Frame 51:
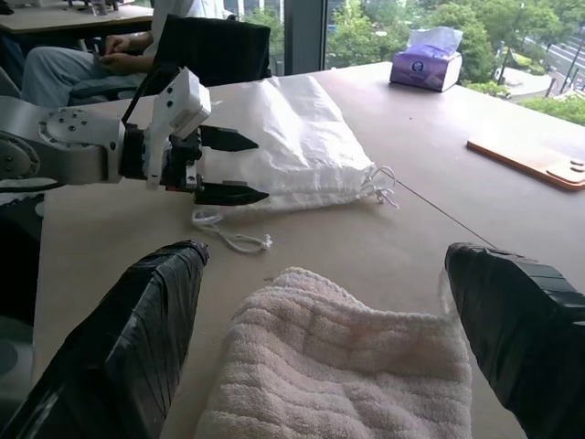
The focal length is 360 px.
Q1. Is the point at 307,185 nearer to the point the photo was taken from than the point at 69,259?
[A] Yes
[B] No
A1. [B] No

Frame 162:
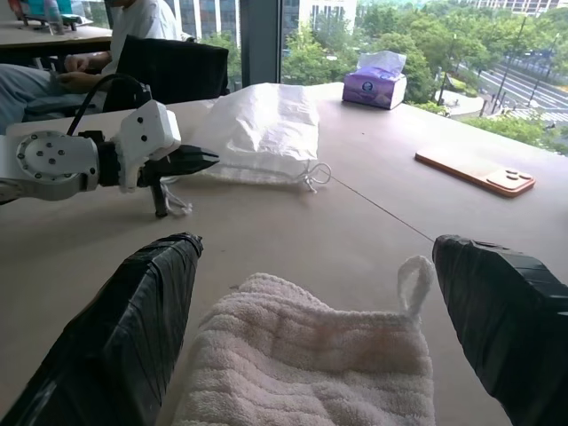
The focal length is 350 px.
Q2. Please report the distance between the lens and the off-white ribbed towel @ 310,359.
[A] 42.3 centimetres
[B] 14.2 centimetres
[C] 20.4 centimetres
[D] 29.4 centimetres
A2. [C] 20.4 centimetres

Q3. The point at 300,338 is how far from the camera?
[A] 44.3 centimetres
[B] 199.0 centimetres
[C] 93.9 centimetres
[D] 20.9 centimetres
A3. [D] 20.9 centimetres

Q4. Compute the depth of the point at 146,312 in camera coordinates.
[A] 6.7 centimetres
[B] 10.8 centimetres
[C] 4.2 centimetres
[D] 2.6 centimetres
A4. [A] 6.7 centimetres

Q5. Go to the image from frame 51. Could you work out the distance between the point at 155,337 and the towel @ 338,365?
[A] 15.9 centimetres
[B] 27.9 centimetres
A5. [A] 15.9 centimetres

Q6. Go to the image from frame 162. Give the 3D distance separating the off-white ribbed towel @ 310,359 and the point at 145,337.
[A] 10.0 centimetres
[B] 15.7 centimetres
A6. [B] 15.7 centimetres

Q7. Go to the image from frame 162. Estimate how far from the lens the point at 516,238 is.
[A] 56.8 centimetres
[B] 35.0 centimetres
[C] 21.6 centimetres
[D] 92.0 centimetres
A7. [B] 35.0 centimetres

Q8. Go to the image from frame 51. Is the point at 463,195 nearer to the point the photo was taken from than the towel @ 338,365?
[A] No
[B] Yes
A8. [A] No

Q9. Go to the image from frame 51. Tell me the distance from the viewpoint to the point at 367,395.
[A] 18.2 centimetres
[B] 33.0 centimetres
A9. [A] 18.2 centimetres

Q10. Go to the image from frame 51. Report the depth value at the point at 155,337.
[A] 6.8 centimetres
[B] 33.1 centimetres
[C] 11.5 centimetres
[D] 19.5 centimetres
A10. [A] 6.8 centimetres

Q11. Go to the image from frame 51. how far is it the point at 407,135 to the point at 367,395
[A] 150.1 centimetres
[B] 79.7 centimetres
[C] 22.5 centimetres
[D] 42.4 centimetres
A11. [D] 42.4 centimetres

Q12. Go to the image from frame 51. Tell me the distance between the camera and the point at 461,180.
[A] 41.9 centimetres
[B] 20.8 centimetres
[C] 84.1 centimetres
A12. [A] 41.9 centimetres

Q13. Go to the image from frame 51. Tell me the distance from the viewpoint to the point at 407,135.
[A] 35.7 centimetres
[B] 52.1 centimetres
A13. [B] 52.1 centimetres

